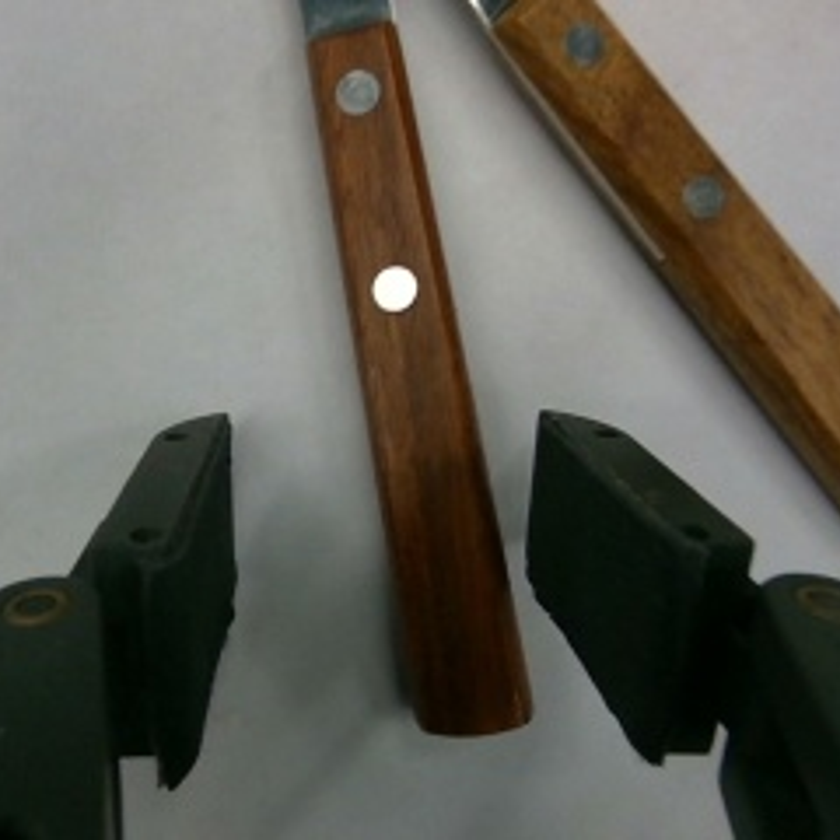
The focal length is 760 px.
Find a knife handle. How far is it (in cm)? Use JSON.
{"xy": [421, 488], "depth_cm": 10.4}
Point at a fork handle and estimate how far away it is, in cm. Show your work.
Pixel: (736, 264)
Edge pixels: (678, 291), (768, 219)
Apparent size = √((768 − 678)² + (291 − 219)²) = 115 px
Real size ≈ 1.5 cm
Depth = focal length × real size / apparent size = 760 × 1.5 / 115 = 9.9 cm
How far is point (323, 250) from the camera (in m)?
0.113
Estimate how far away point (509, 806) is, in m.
0.112
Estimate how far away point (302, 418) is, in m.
0.112
